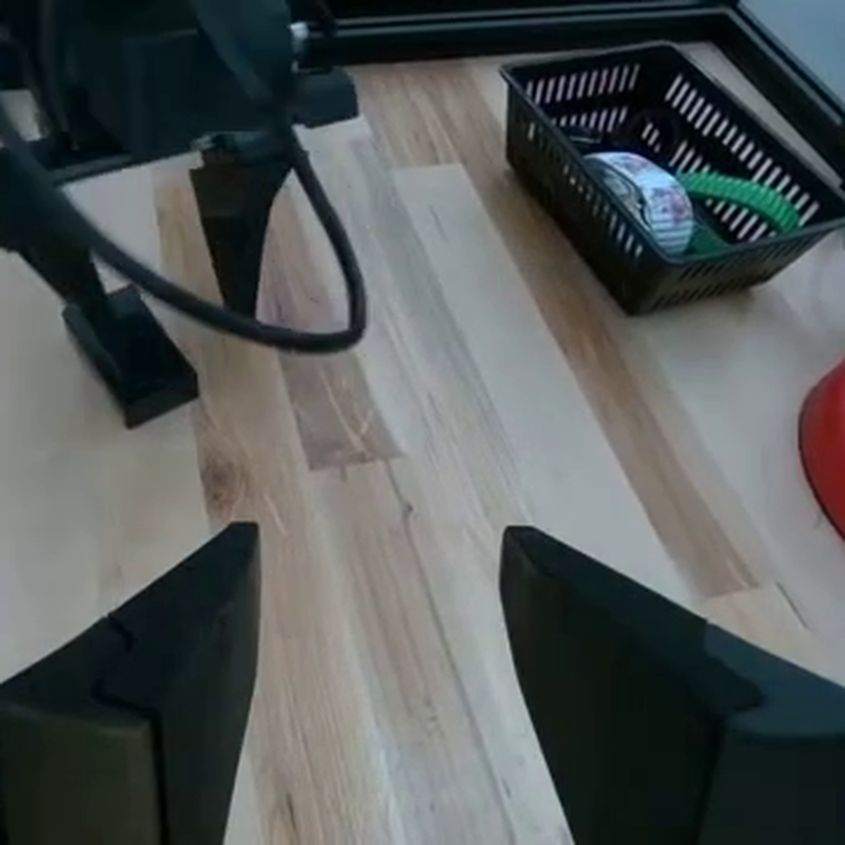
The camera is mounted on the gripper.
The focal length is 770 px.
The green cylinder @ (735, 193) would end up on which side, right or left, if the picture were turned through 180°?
left
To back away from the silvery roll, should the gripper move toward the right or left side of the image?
left
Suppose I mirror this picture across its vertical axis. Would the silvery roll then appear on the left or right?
left
